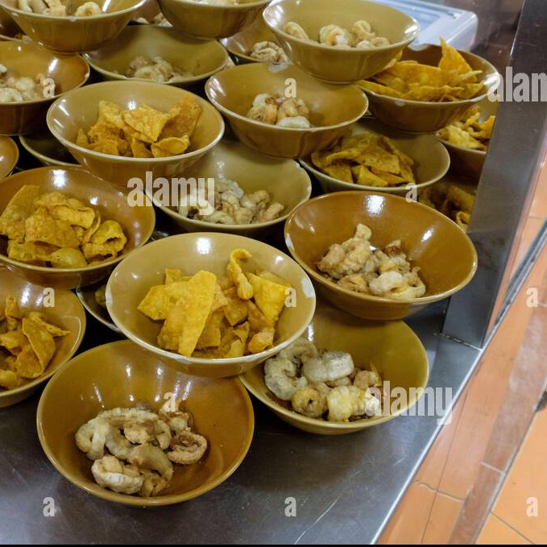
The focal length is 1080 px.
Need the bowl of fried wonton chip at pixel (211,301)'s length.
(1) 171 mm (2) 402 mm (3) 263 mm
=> (1) 171 mm
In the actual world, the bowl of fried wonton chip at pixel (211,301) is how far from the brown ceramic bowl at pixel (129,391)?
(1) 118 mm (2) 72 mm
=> (1) 118 mm
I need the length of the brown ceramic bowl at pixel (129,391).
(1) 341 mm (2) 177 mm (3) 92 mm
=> (2) 177 mm
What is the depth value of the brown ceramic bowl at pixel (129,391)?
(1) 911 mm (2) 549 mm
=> (1) 911 mm
